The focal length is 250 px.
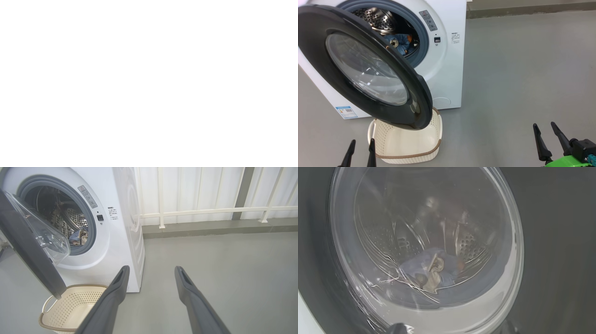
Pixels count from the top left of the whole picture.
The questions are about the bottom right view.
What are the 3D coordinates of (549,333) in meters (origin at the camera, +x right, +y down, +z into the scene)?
(0.110, 0.088, 0.247)

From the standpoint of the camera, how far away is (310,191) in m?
0.400

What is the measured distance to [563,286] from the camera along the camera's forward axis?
0.237 m

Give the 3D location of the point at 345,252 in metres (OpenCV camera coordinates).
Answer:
(-0.179, 0.007, 0.459)

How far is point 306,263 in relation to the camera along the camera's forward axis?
42.2 cm

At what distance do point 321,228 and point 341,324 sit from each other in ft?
0.558

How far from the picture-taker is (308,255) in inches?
16.57

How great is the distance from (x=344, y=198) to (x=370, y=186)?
0.048 metres

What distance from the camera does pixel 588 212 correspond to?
21.5 cm

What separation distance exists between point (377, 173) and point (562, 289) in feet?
1.139

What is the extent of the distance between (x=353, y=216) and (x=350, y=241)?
0.044 metres

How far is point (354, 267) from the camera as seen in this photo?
0.467 m

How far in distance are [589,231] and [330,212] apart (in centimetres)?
37.9

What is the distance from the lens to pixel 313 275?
1.408ft

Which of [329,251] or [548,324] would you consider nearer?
[548,324]

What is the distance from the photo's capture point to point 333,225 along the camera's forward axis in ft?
1.428

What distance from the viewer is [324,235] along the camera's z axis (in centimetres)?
42.9

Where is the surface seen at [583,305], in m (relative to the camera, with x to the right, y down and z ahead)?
(0.130, 0.052, 0.222)

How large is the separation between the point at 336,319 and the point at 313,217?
0.179 m
